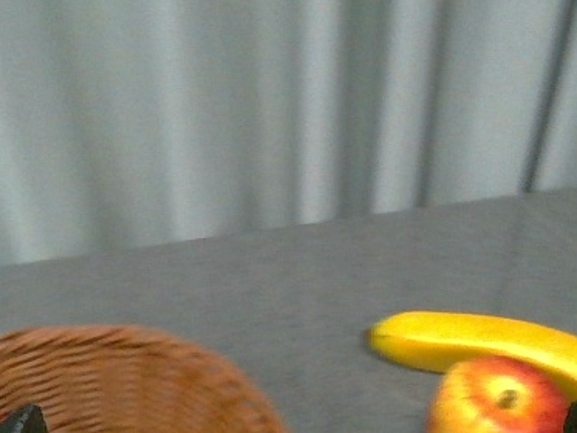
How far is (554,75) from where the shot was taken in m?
0.61

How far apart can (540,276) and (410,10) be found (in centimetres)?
24.8

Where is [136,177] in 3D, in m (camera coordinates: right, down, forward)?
(-0.139, -0.036, 0.565)

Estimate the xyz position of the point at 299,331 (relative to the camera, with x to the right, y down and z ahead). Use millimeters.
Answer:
(8, 87, 459)

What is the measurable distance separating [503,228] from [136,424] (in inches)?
15.84

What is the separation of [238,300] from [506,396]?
23.2 cm

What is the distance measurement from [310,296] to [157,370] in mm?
187

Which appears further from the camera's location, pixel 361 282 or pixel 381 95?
pixel 381 95

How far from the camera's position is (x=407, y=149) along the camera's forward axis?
1.995 feet

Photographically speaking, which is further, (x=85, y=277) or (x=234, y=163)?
(x=234, y=163)

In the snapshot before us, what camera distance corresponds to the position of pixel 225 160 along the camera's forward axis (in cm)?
57.0

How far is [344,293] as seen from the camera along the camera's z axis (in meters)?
0.51

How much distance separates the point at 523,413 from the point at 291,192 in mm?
341

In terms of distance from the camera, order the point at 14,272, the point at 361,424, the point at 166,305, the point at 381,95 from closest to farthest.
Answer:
1. the point at 361,424
2. the point at 166,305
3. the point at 14,272
4. the point at 381,95

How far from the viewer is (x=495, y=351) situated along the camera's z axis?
1.308 feet

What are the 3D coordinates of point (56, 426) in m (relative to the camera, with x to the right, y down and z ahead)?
(-0.137, 0.124, 0.346)

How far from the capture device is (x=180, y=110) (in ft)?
1.70

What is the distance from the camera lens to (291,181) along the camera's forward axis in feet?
1.98

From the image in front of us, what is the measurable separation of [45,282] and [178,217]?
0.13 meters

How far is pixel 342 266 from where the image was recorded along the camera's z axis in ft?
1.77

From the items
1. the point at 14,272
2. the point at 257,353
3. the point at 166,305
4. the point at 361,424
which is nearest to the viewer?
the point at 361,424

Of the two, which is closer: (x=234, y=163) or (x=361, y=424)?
(x=361, y=424)

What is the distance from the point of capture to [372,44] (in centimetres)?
57.3
